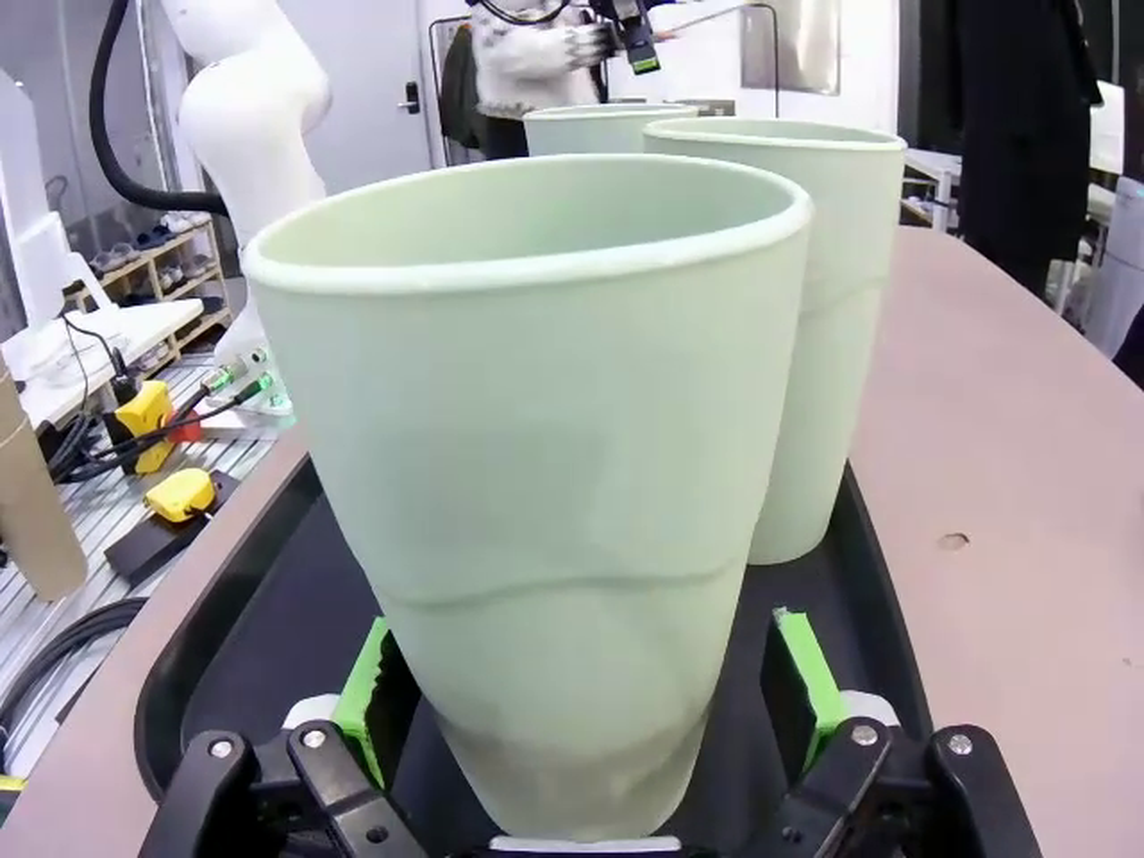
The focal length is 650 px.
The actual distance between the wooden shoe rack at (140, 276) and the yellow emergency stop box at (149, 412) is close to 2.703 metres.
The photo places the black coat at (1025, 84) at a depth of 1.330 metres.
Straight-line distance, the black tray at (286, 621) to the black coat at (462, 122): 3.816 metres.
